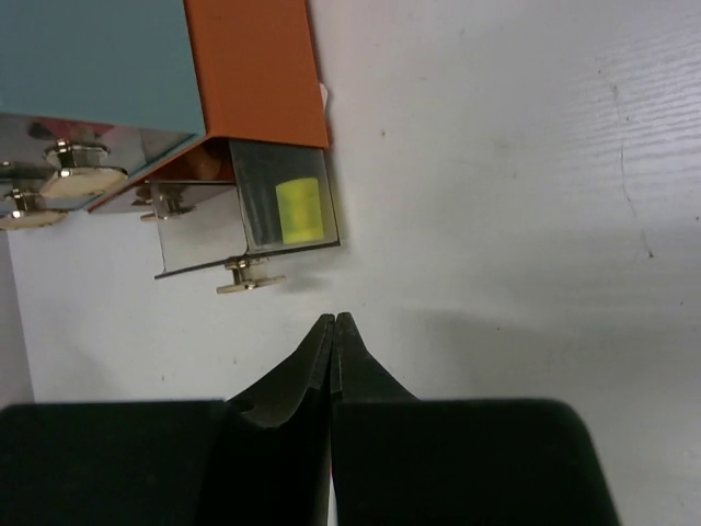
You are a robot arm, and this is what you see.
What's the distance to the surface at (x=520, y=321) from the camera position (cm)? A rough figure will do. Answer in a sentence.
The surface at (x=520, y=321) lies at roughly 18 cm from the camera.
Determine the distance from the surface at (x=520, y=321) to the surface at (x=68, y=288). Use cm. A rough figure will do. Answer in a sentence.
A string stretched from the surface at (x=520, y=321) to the surface at (x=68, y=288) would measure 58 cm.
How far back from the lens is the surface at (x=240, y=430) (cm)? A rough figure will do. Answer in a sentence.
In this image, the depth of the surface at (x=240, y=430) is roughly 4 cm.
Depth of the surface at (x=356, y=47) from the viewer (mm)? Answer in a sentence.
From the lens, the surface at (x=356, y=47) is about 214 mm away.
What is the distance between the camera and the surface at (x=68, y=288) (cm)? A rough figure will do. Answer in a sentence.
The surface at (x=68, y=288) appears at a camera distance of 56 cm.
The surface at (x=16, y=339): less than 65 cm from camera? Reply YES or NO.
NO
